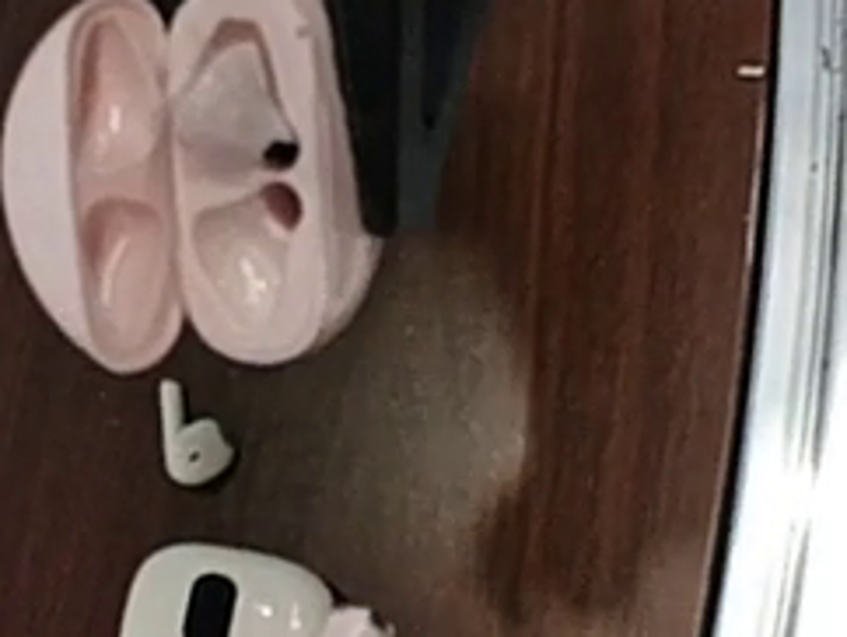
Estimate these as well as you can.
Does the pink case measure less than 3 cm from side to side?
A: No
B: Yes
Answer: A
